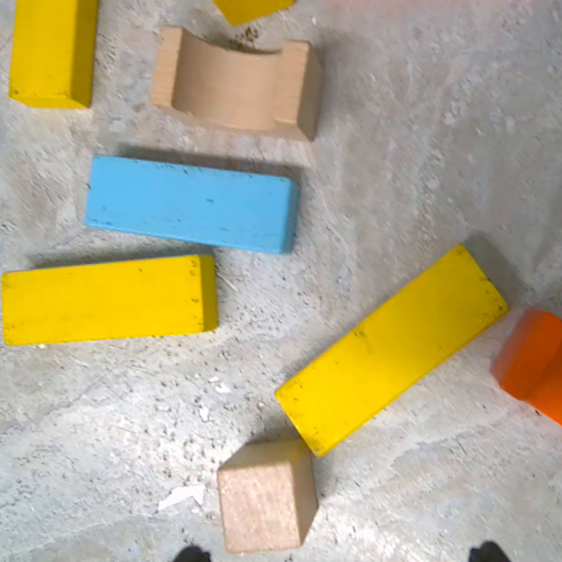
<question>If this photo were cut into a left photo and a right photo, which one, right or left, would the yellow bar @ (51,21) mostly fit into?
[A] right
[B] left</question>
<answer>B</answer>
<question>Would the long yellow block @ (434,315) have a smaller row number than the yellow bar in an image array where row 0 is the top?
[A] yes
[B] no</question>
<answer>B</answer>
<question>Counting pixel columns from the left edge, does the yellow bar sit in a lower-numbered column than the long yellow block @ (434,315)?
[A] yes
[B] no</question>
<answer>A</answer>
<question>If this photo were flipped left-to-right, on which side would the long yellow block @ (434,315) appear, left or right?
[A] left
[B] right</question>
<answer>A</answer>
